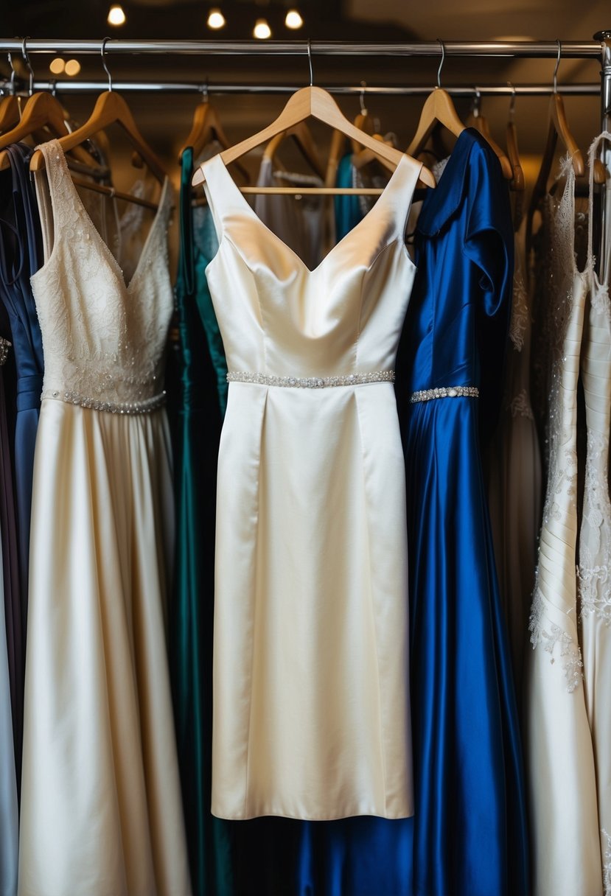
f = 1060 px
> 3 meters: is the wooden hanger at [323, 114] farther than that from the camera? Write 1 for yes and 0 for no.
0
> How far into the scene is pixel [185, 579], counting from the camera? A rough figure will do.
Roughly 1.9 meters from the viewpoint.
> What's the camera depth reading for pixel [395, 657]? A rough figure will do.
Approximately 1.8 meters.
